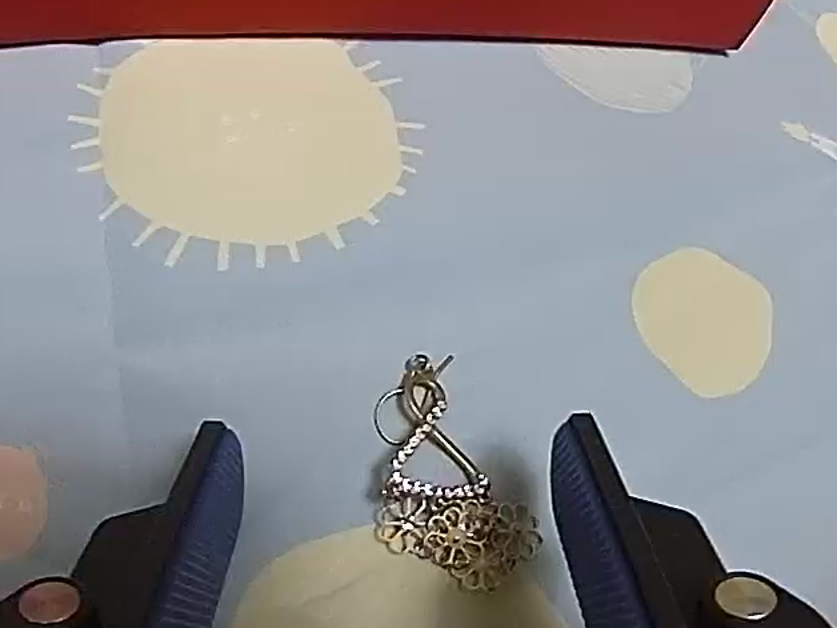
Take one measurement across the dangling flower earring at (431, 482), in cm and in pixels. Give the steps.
Physical span ~ 3.7 cm
Edges: (385, 393), (488, 591)
Apparent span = sqrt((488 - 385)**2 + (591 - 393)**2) = 223 px
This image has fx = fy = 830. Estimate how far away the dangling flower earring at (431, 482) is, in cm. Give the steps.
Distance = focal length * physical span / apparent span = 830 * 3.7 / 223 = 13.8 cm
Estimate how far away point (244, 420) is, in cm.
13.1
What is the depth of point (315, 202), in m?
0.157
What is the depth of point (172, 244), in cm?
14.5
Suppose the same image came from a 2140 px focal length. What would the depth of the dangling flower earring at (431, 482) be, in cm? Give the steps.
Distance = focal length * physical span / apparent span = 2140 * 3.7 / 223 = 35.5 cm
